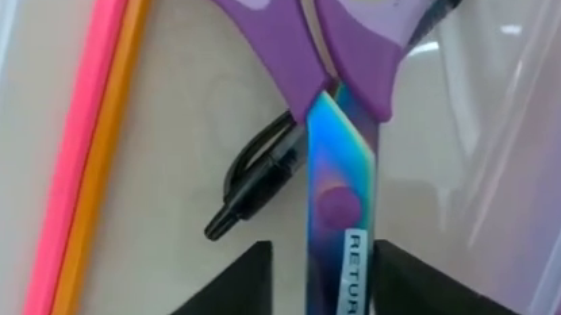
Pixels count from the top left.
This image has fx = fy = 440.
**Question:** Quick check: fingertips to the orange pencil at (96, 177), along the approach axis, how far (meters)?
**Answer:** About 0.025 meters

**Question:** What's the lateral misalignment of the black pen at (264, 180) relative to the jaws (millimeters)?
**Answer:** 14 millimeters to the left

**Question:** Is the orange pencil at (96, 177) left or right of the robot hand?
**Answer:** Left

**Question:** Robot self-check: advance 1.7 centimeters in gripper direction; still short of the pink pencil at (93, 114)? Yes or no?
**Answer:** Yes

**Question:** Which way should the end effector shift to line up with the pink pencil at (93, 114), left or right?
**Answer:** Left

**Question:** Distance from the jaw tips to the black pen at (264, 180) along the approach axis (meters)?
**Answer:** About 0.016 meters

